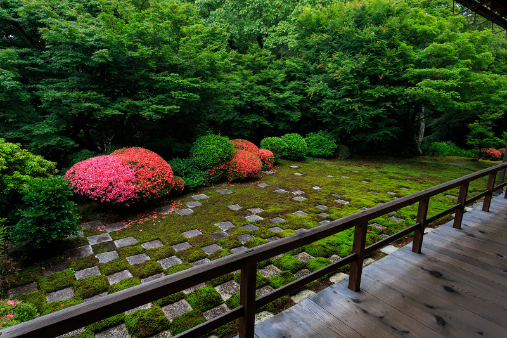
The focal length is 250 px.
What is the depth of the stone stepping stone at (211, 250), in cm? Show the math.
Opposite edges: (204, 252), (220, 246)
Actual size ≈ 22.5 cm
Size in the image = √((220 - 204)² + (252 - 246)²) = 17 px
Depth = focal length · actual size / size in the image = 250 · 22.5 / 17 = 330.9 cm
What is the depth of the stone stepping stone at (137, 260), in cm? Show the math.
Opposite edges: (128, 261), (149, 256)
Actual size ≈ 26.8 cm
Size in the image = √((149 - 128)² + (261 - 256)²) = 22 px
Depth = focal length · actual size / size in the image = 250 · 26.8 / 22 = 304.5 cm
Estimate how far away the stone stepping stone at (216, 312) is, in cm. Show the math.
Opposite edges: (204, 317), (227, 306)
Actual size ≈ 22.3 cm
Size in the image = √((227 - 204)² + (317 - 306)²) = 25 px
Depth = focal length · actual size / size in the image = 250 · 22.3 / 25 = 223.0 cm
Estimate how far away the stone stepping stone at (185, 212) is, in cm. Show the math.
Opposite edges: (177, 213), (192, 210)
Actual size ≈ 28.9 cm
Size in the image = √((192 - 177)² + (213 - 210)²) = 15 px
Depth = focal length · actual size / size in the image = 250 · 28.9 / 15 = 481.7 cm
